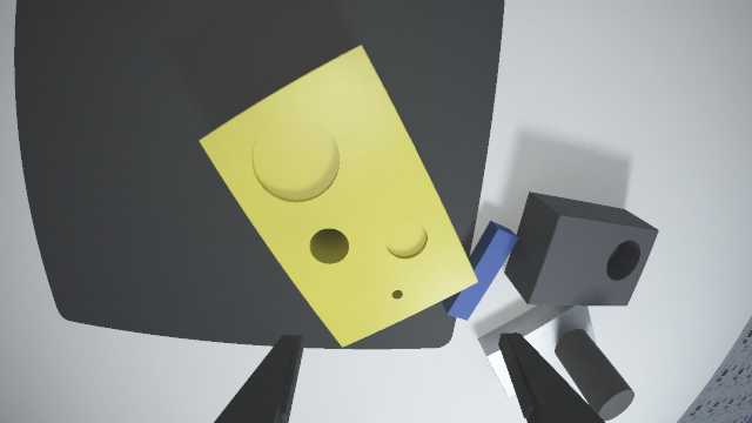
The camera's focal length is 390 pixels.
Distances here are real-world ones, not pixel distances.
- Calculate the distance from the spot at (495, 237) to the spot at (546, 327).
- about 8.6 centimeters
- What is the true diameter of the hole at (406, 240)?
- about 2.1 centimeters
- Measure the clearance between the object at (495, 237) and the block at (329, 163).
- about 1.2 centimeters
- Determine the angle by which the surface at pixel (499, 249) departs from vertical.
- about 90 deg
